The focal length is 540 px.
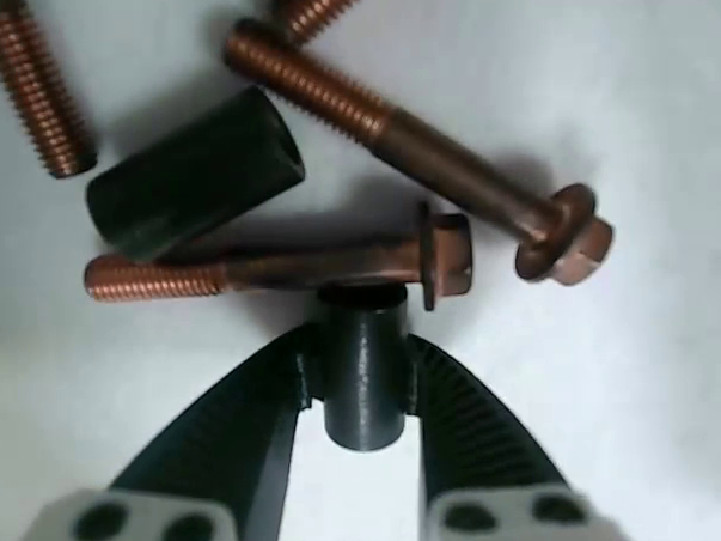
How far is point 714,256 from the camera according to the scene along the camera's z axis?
105mm

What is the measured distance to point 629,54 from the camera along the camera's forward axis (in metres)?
0.089

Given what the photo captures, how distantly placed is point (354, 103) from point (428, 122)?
15 millimetres

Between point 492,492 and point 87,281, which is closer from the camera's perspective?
point 492,492

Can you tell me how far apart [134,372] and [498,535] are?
3.29 inches

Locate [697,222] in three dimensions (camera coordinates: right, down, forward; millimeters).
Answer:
(64, -9, 102)

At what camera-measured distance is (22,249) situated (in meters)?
0.107

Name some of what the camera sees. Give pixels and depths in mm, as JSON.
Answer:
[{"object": "loose black sleeve", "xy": [196, 174], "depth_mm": 88}, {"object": "copper-coloured flanged bolt", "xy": [292, 267], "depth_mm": 103}, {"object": "short black cylindrical sleeve", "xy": [365, 382], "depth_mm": 104}]

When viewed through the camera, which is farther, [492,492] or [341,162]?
[341,162]

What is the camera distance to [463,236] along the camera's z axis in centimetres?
9.7

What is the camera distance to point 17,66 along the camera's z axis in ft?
0.278

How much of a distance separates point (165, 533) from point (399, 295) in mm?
56

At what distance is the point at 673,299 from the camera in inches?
4.31

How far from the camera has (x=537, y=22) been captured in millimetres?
87

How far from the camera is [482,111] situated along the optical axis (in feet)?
0.307

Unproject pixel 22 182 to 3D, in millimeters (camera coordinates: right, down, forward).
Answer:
(-62, -16, 101)

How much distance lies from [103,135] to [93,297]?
0.031m

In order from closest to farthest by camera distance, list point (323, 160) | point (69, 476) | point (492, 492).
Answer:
point (492, 492), point (323, 160), point (69, 476)
